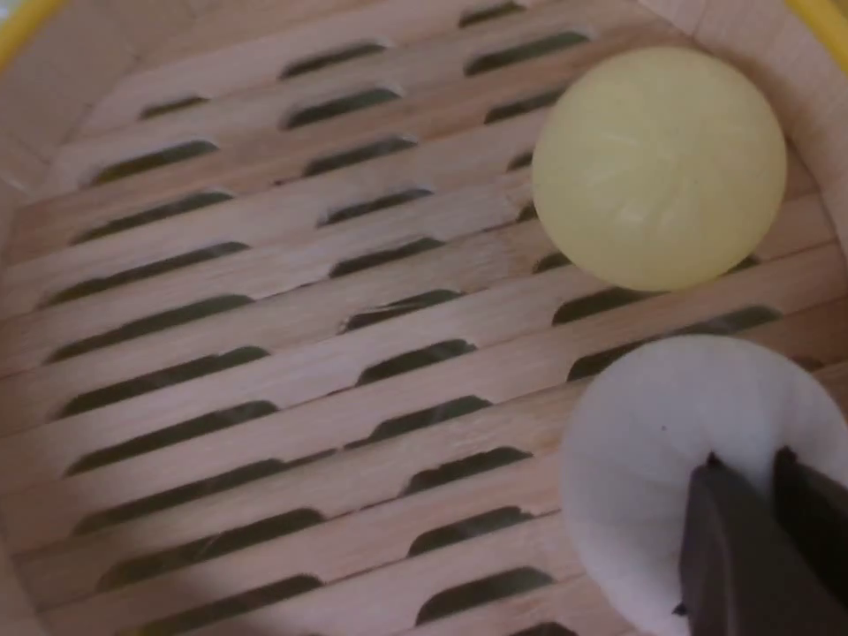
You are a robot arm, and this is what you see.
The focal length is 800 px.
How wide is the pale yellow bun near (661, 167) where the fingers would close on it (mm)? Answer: 55 mm
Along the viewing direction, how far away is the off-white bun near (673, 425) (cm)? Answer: 11.8 cm
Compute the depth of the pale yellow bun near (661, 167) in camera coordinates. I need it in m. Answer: 0.167 m
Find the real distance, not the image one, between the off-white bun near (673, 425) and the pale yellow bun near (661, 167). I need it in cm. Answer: 7.0 cm
